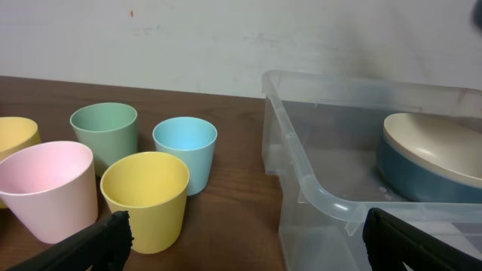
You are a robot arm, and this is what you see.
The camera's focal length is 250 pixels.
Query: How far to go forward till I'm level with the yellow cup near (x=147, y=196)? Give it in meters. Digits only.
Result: 0.146
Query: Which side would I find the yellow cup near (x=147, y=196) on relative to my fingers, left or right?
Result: left
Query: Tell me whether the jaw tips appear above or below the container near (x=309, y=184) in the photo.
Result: below
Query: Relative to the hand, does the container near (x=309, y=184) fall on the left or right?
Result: right
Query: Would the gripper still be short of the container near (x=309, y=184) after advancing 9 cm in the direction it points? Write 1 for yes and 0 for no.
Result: 0
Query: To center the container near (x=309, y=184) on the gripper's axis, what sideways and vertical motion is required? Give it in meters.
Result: 0.047 right and 0.033 down
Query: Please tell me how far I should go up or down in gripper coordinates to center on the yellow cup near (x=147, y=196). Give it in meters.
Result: 0.111 down
